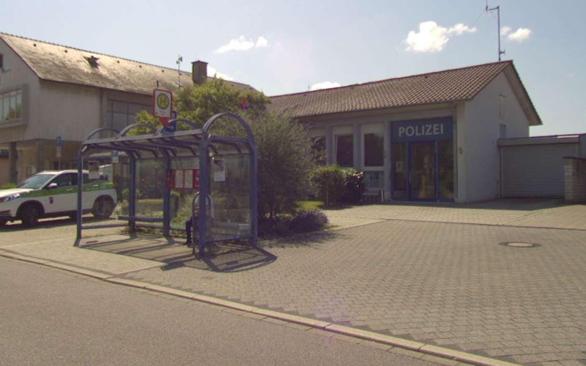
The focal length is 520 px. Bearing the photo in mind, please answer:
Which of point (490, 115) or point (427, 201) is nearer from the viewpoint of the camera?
point (427, 201)

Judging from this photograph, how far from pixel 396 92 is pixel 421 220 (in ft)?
35.7

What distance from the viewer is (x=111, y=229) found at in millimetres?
13615

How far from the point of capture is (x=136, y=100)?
3616cm

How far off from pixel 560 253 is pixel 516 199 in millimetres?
14044

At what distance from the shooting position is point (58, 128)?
3131cm

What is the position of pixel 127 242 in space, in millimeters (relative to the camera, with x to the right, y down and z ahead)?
(-3664, 1272, 11181)

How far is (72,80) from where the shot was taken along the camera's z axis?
31.6 metres

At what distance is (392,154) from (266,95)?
6154 millimetres

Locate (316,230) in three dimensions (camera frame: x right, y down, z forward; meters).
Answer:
(0.57, 1.14, 12.90)

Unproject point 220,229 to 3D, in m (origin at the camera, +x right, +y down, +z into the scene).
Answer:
(-1.63, 1.01, 11.45)

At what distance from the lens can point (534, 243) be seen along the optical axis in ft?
34.1

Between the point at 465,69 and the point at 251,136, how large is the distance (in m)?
16.3

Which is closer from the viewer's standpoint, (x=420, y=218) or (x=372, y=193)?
(x=420, y=218)

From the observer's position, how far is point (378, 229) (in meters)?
12.8

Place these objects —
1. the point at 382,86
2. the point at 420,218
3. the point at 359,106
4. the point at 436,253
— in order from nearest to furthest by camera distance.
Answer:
the point at 436,253, the point at 420,218, the point at 359,106, the point at 382,86

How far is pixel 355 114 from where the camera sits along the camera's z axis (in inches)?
954

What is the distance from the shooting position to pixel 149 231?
13.0 meters

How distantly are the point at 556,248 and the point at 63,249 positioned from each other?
31.5ft

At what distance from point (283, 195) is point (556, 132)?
15785 mm

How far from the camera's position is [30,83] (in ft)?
102

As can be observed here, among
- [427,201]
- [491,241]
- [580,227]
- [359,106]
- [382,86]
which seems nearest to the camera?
[491,241]

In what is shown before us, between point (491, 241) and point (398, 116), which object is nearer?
point (491, 241)
